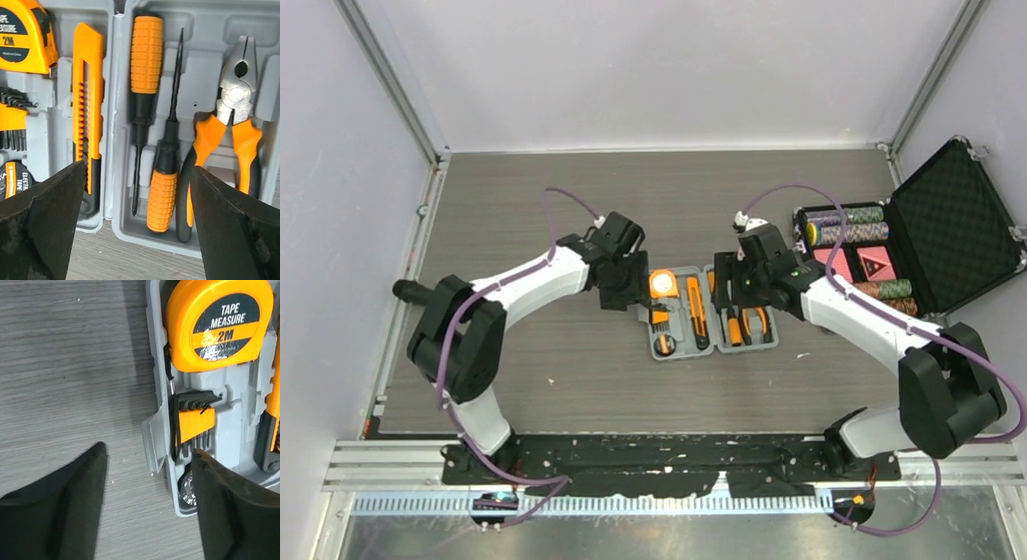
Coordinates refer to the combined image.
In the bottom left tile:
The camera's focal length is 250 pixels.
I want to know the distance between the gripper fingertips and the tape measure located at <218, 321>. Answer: 8.2 cm
